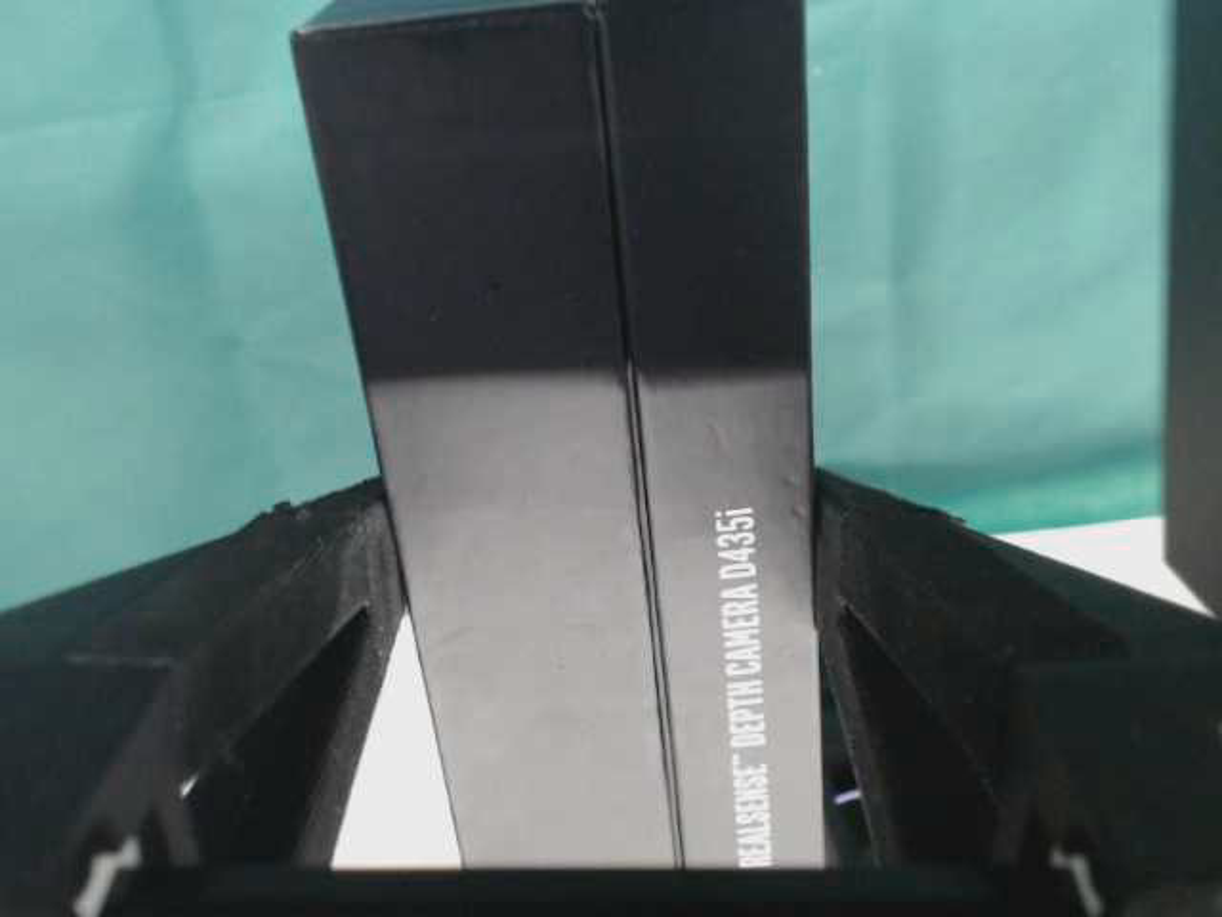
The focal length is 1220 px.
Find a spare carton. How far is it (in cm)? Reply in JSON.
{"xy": [514, 383], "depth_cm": 14.5}
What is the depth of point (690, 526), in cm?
15.4
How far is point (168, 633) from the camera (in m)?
0.107
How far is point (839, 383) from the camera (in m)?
0.506
